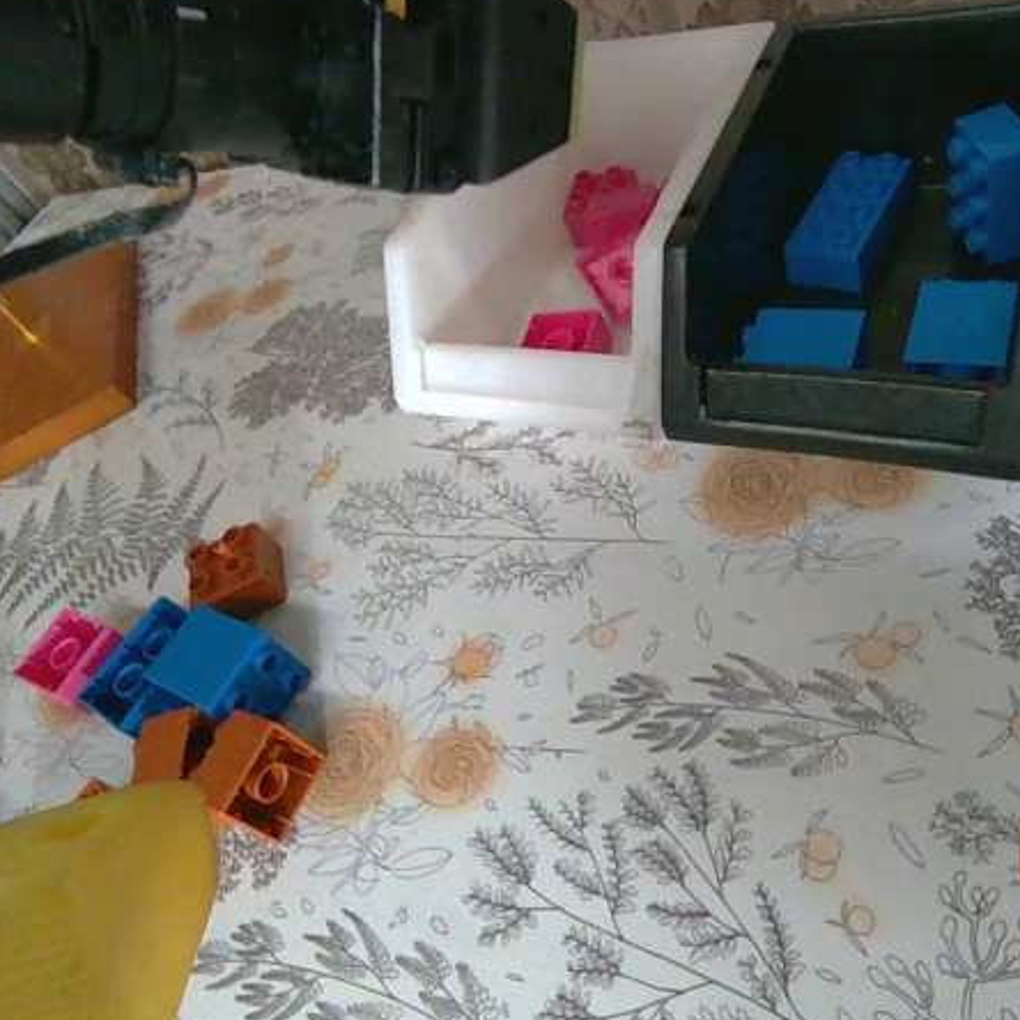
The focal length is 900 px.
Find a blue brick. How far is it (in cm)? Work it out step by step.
Position in the image: (839, 240)
Edges: (814, 202), (887, 241)
Apparent size = √((887 − 814)² + (241 − 202)²) = 83 px
Actual size ≈ 3.4 cm
Depth = focal length × actual size / apparent size = 900 × 3.4 / 83 = 36.9 cm
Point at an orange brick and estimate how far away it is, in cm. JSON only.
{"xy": [237, 573], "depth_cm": 35.0}
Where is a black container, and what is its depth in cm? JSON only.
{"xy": [860, 81], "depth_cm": 36.1}
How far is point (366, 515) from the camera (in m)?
0.380
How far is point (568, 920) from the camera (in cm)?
25.4
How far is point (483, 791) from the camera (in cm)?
28.6
